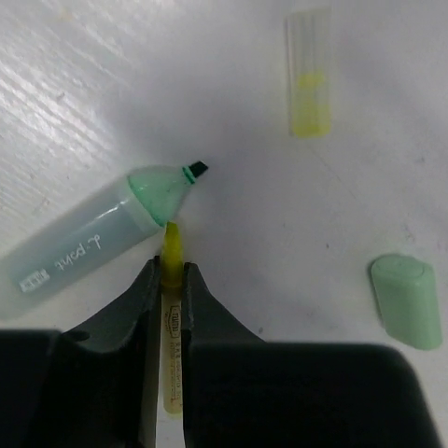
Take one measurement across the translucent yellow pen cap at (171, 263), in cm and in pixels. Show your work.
Actual size: about 2.7 cm
Opposite edges: (171, 222), (171, 288)
Size in pixels = 288 - 222 = 66 px
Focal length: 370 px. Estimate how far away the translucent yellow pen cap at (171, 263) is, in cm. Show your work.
Depth = focal length * actual size / size in pixels = 370 * 2.7 / 66 = 15.1 cm
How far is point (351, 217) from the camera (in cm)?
14.9
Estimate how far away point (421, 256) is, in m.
0.159
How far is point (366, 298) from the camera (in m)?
0.167
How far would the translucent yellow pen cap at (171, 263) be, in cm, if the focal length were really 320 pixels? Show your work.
Depth = focal length * actual size / size in pixels = 320 * 2.7 / 66 = 13.1 cm
